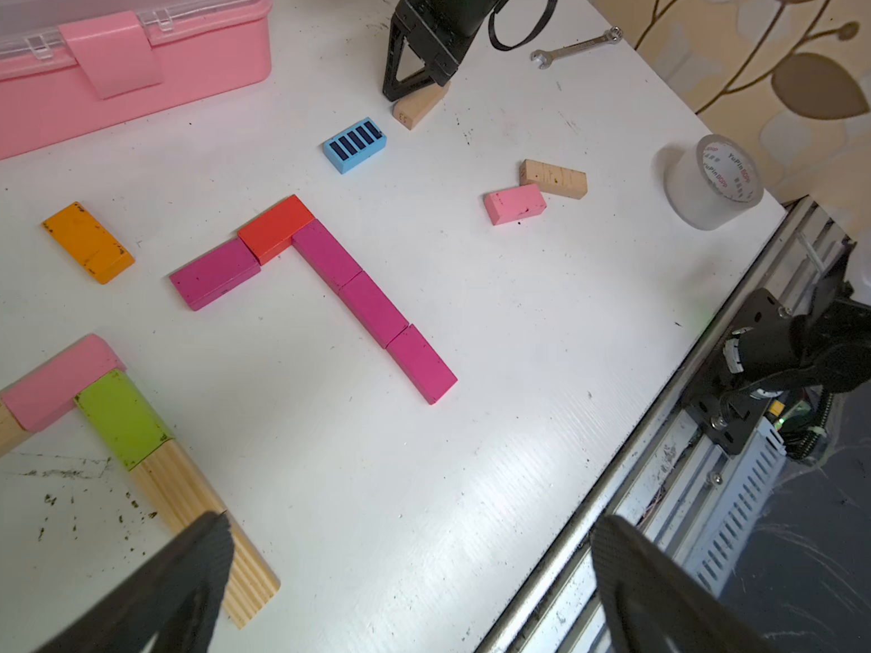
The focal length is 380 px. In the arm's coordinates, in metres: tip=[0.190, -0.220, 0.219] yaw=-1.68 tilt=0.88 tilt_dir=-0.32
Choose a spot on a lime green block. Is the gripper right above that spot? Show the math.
Lime green block: at (111, 401)
Going straight down, the gripper lands at: (349, 499)
Offset right in the picture ≈ -0.162 m
Offset up in the picture ≈ 0.059 m
Picture right, in the arm's axes = (cos(yaw), sin(yaw)) = (cos(-1.68), sin(-1.68)) = (-0.109, -0.994)
Picture up, in the arm's axes = (-sin(yaw), cos(yaw)) = (0.994, -0.109)
Move = offset right * picture right + offset up * picture up = -0.162 * (-0.109, -0.994) + 0.059 * (0.994, -0.109) = (0.076, 0.155) m
Goal = tip + move = (0.190, -0.220) + (0.076, 0.155) = (0.266, -0.065) m
Length of the move = sqrt(0.076^2 + 0.155^2) = 0.173 m
Lined up (within 0.02 m)? 0.173 >= 0.02, so no
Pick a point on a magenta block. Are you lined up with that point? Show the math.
Magenta block: at (212, 275)
Going straight down, the gripper lands at: (349, 499)
Offset right in the picture ≈ -0.116 m
Offset up in the picture ≈ 0.151 m
Picture right, in the arm's axes = (cos(yaw), sin(yaw)) = (cos(-1.68), sin(-1.68)) = (-0.109, -0.994)
Picture up, in the arm's axes = (-sin(yaw), cos(yaw)) = (0.994, -0.109)
Move = offset right * picture right + offset up * picture up = -0.116 * (-0.109, -0.994) + 0.151 * (0.994, -0.109) = (0.163, 0.099) m
Goal = tip + move = (0.190, -0.220) + (0.163, 0.099) = (0.353, -0.121) m
Length of the move = sqrt(0.163^2 + 0.099^2) = 0.191 m
Lined up (within 0.02 m)? 0.191 >= 0.02, so no
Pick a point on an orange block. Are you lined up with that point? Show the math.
Orange block: at (88, 242)
Going straight down, the gripper lands at: (349, 499)
Offset right in the picture ≈ -0.203 m
Offset up in the picture ≈ 0.166 m
Picture right, in the arm's axes = (cos(yaw), sin(yaw)) = (cos(-1.68), sin(-1.68)) = (-0.109, -0.994)
Picture up, in the arm's axes = (-sin(yaw), cos(yaw)) = (0.994, -0.109)
Move = offset right * picture right + offset up * picture up = -0.203 * (-0.109, -0.994) + 0.166 * (0.994, -0.109) = (0.187, 0.184) m
Goal = tip + move = (0.190, -0.220) + (0.187, 0.184) = (0.377, -0.036) m
Length of the move = sqrt(0.187^2 + 0.184^2) = 0.262 m
Lined up (within 0.02 m)? 0.262 >= 0.02, so no
